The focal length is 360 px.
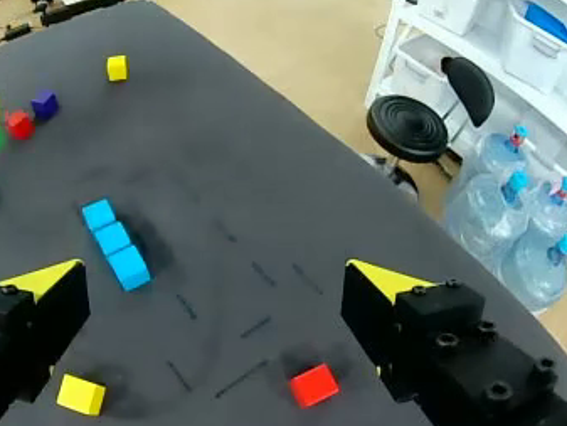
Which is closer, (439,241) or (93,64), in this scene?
(439,241)

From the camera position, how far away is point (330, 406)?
0.299 metres

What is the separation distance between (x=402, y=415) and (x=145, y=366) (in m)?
0.249

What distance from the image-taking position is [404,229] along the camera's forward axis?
42.4 cm

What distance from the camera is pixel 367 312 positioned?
0.102 metres

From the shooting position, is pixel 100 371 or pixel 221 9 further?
pixel 221 9

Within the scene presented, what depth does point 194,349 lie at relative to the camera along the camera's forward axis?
1.027ft

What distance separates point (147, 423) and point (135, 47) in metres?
0.614

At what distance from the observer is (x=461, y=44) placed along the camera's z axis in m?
1.132

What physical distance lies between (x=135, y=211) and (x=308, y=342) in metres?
0.240

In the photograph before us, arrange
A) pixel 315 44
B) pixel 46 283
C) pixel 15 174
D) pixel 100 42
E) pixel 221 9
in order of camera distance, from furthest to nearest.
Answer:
pixel 221 9 → pixel 315 44 → pixel 100 42 → pixel 15 174 → pixel 46 283

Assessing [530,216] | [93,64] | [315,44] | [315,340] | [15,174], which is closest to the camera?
[315,340]

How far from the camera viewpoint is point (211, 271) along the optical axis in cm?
36.1

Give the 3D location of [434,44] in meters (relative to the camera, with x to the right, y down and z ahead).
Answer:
(0.720, -0.718, 1.388)

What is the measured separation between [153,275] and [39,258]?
136 millimetres

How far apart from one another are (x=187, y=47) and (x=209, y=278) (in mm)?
452

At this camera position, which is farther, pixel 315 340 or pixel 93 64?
pixel 93 64

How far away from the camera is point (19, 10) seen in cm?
203.4

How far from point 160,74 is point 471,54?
115.8 centimetres

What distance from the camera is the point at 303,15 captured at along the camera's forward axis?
225.2 centimetres

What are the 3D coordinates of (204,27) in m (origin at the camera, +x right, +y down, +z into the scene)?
(-0.486, -1.170, 2.000)

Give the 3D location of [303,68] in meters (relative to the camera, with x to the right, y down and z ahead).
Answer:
(0.127, -0.794, 1.861)

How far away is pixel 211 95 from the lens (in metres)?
0.520
